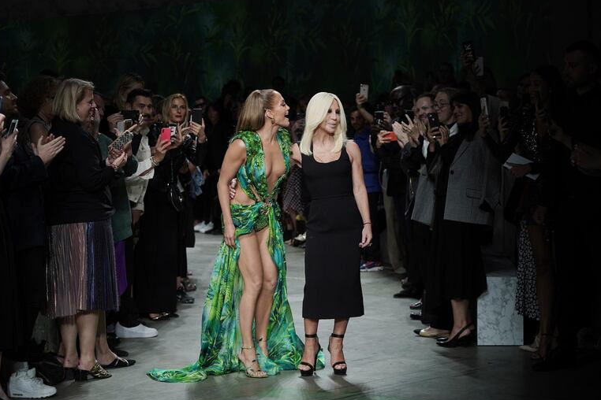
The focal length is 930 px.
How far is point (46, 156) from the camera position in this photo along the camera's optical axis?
4.91 m

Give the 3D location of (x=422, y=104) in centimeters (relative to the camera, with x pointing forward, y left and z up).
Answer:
(715, -94, 74)

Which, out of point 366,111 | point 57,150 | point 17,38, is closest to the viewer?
point 57,150

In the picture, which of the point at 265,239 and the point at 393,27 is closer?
the point at 265,239

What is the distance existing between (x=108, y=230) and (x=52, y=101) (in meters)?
0.82

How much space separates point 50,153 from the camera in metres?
4.93

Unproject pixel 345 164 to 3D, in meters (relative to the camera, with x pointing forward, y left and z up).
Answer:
(5.44, -0.26, 0.21)

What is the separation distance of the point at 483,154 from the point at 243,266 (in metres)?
1.82

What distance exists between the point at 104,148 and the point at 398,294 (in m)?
3.13

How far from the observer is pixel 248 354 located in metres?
5.46

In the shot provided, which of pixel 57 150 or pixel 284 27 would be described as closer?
pixel 57 150

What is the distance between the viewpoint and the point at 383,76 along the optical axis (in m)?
12.3

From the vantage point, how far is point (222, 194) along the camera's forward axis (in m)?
5.42

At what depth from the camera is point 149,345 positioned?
6.38 m

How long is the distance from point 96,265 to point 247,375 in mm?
1086

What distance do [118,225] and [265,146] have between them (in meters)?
1.19

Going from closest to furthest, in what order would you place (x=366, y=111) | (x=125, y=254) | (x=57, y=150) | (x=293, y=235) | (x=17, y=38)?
(x=57, y=150) → (x=125, y=254) → (x=366, y=111) → (x=293, y=235) → (x=17, y=38)

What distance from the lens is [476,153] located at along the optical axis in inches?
242

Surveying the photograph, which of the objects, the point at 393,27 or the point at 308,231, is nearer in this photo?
the point at 308,231

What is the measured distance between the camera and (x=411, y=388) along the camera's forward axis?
5199 millimetres

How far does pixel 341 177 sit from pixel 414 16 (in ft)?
22.6

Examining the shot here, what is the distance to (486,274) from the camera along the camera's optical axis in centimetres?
629

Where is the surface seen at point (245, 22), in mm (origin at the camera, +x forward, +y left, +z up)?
(13801, 814, 2640)
